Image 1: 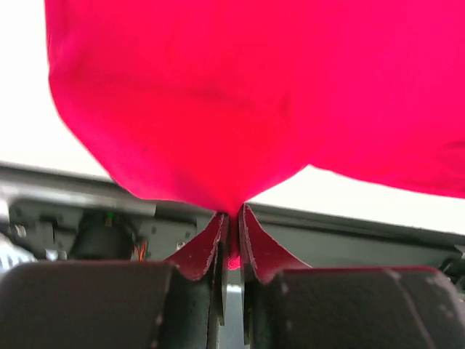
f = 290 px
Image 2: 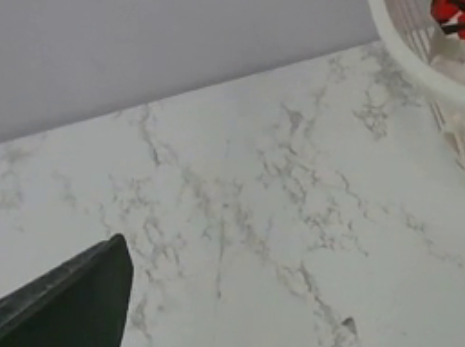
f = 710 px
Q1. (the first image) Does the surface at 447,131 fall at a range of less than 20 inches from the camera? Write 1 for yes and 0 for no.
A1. 1

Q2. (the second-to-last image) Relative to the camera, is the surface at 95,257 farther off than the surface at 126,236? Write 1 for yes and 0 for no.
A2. 0

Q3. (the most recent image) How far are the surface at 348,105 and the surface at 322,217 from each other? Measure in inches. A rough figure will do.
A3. 5 inches.

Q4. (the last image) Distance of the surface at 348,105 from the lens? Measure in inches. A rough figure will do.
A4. 26 inches.

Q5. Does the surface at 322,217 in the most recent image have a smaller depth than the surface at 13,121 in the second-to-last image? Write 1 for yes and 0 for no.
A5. 0

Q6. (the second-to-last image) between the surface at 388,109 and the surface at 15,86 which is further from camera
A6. The surface at 388,109.

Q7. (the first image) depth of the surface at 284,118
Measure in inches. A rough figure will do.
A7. 10 inches.

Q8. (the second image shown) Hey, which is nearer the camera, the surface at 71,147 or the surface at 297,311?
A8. The surface at 297,311.

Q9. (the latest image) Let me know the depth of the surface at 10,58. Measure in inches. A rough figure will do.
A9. 31 inches.

